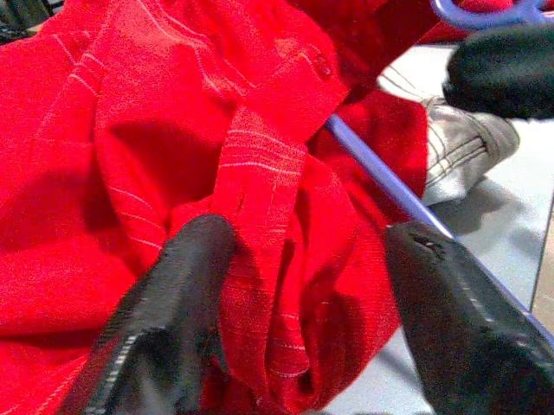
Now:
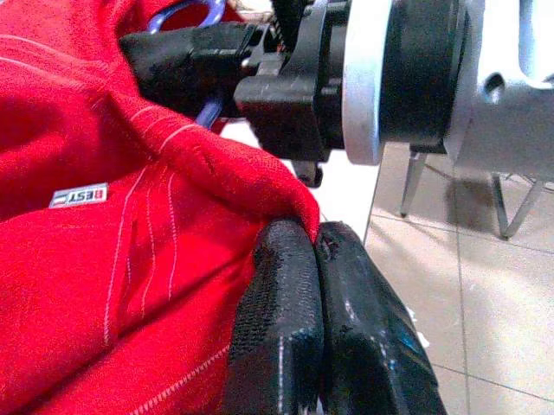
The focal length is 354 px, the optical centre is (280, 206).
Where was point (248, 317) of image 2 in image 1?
on the gripper
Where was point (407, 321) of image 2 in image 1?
on the gripper
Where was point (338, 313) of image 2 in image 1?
on the gripper
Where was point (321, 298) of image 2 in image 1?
on the gripper
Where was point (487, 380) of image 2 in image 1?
out of view
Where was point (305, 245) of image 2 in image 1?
on the gripper
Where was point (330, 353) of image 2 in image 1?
on the gripper
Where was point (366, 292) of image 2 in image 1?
on the gripper
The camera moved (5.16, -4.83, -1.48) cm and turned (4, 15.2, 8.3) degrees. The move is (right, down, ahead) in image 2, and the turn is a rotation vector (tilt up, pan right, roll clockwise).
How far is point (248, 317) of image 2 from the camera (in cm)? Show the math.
Same point in image 1: it moves with the camera, so can't triangulate
Depth by eye ≈ 6.3 cm
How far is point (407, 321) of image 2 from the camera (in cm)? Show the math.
Same point in image 1: it moves with the camera, so can't triangulate
Depth by eye ≈ 5.7 cm
